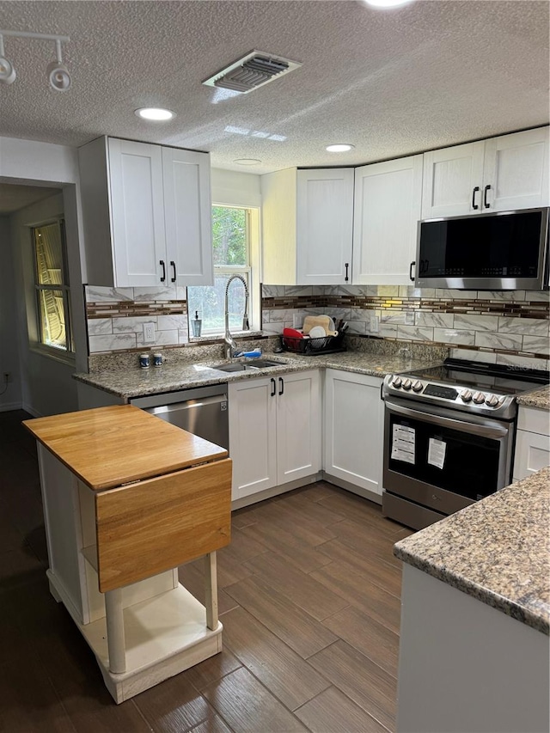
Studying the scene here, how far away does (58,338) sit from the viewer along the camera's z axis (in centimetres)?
479

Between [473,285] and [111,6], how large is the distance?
7.33ft

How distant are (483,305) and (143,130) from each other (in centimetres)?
231

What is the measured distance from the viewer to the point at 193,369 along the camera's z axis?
3441 millimetres

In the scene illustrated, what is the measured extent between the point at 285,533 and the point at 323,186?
2.43m

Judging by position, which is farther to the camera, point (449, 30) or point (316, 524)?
point (316, 524)

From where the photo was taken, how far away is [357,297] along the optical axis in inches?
166

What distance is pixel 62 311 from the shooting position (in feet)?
15.0

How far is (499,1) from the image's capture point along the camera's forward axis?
4.78 feet

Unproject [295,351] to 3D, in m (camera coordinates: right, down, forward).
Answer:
(0.16, -0.12, 4.07)

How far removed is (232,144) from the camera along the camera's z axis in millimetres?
3090

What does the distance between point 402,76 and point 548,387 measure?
1.76 meters

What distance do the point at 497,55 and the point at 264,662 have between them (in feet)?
8.07

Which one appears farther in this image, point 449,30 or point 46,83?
point 46,83

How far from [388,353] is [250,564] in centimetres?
194

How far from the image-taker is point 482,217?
113 inches

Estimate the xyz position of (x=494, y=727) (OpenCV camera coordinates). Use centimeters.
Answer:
(44, 72, 102)

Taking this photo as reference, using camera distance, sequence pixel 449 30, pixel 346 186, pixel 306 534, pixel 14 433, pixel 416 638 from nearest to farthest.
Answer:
pixel 416 638
pixel 449 30
pixel 306 534
pixel 346 186
pixel 14 433

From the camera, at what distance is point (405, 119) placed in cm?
257

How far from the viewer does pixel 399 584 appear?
2.58m

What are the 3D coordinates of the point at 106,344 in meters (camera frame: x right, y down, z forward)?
(-1.12, -0.15, 3.42)

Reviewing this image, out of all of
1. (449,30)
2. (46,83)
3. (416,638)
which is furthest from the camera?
(46,83)

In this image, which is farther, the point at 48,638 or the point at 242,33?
the point at 48,638
